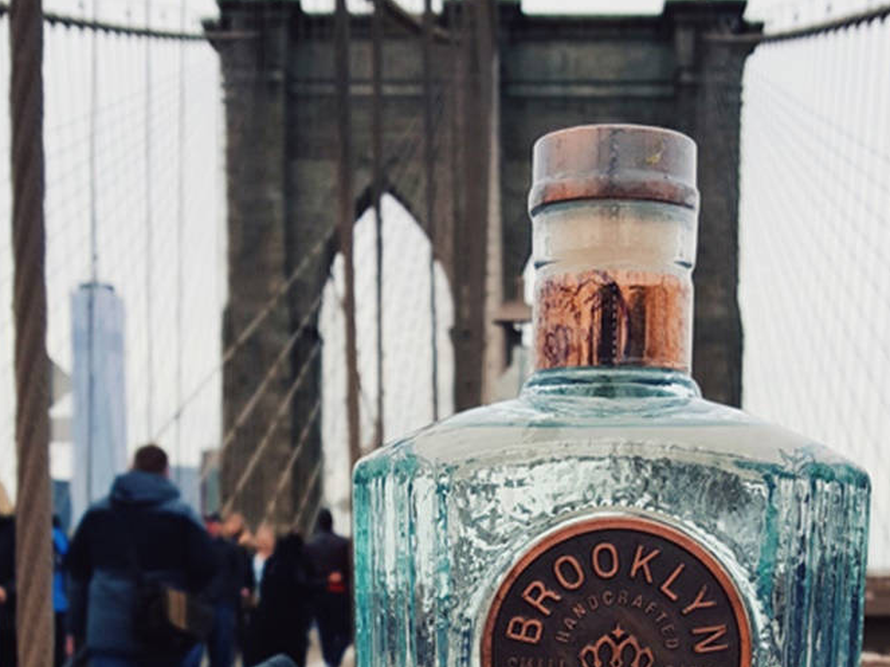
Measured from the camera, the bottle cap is 49.5 centimetres away.
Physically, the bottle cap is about 3.5 centimetres in length.
